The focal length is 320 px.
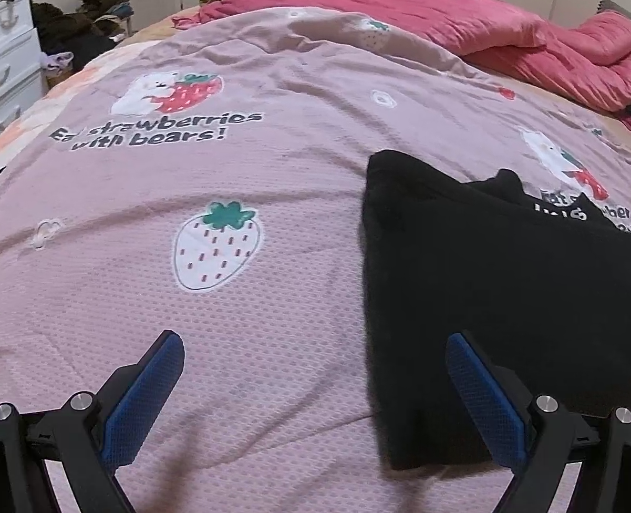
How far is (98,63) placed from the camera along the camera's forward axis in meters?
0.494

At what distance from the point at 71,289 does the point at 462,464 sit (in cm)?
26.8

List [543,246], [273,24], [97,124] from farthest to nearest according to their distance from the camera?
[273,24], [97,124], [543,246]

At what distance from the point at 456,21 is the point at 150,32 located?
81.0cm

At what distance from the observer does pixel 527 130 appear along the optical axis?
0.413m

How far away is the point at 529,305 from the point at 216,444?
22.2 centimetres

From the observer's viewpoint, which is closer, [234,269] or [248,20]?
[234,269]

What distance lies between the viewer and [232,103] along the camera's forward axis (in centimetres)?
33.5

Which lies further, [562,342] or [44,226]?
[44,226]

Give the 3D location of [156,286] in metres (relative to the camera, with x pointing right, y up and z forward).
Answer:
(-0.101, -0.019, 0.188)

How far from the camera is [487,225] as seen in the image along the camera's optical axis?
243 mm

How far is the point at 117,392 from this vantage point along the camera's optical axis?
0.072 metres

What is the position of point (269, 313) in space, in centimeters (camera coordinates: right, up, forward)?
(-2.7, -3.3, 18.7)

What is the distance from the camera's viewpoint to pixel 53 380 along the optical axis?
138 millimetres

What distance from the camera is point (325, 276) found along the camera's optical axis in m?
0.209

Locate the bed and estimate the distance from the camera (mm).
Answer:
[103, 306], 173 mm

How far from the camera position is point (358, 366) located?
17.5 cm

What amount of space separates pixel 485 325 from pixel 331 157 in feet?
0.613
